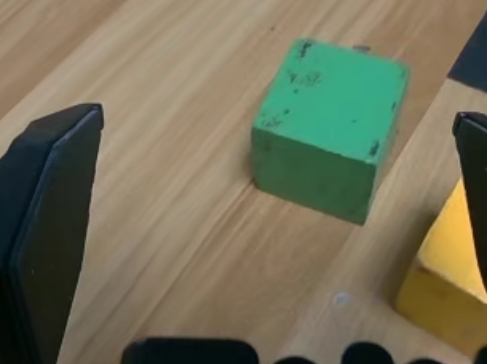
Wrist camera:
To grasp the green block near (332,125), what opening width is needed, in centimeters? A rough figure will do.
4 cm
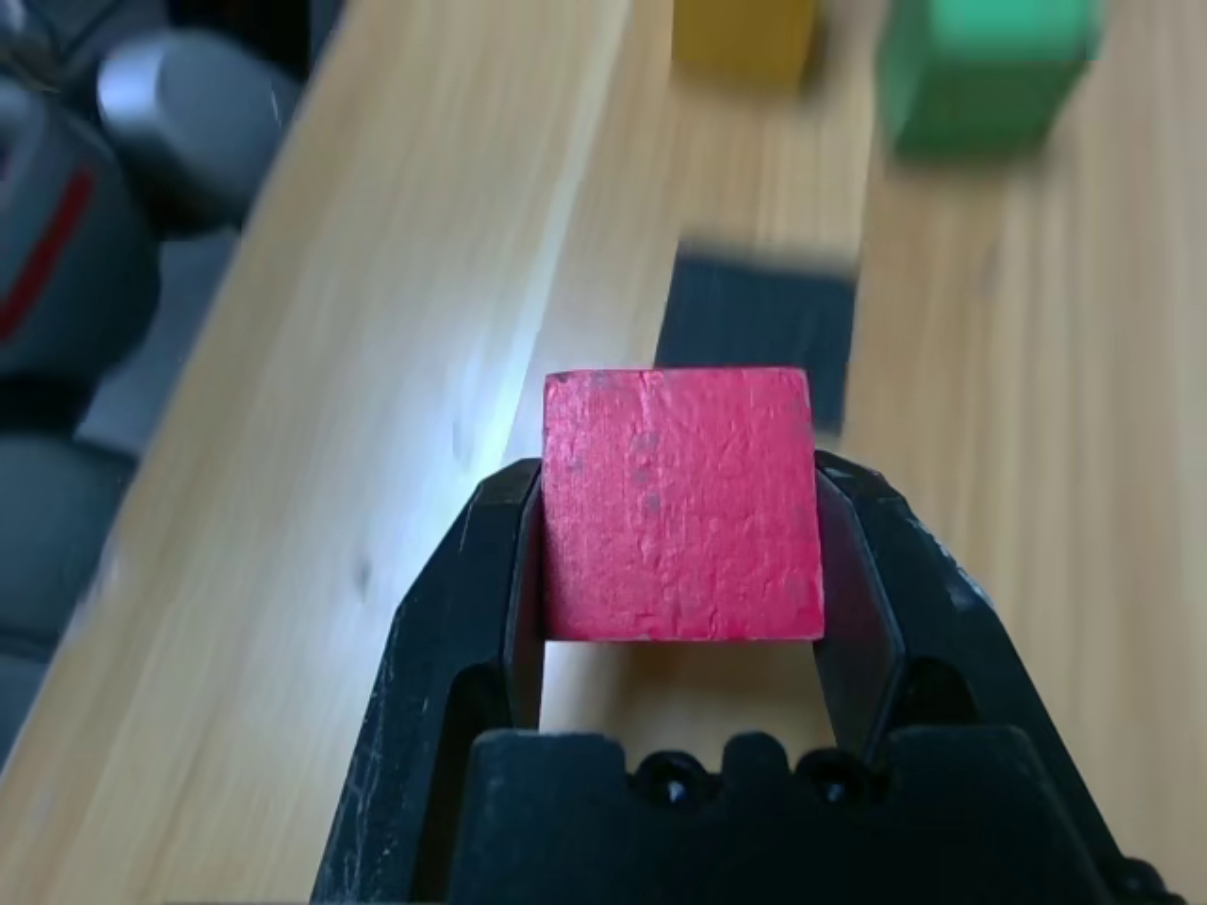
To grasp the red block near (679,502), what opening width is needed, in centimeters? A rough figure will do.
4 cm
